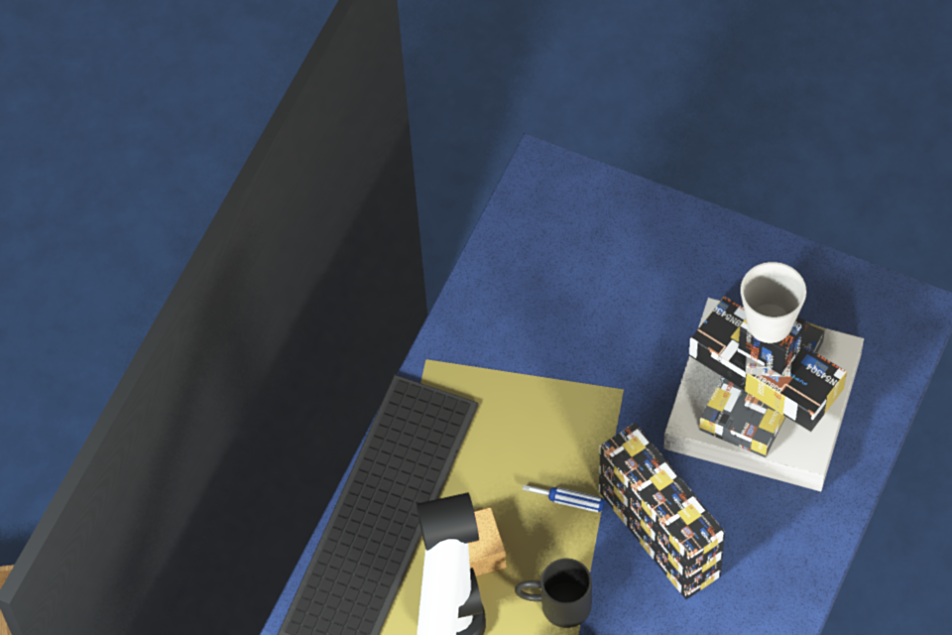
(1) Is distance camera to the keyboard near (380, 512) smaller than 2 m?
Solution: No.
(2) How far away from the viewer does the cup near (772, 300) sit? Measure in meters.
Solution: 4.09 m.
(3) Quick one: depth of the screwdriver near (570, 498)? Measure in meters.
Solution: 4.22 m.
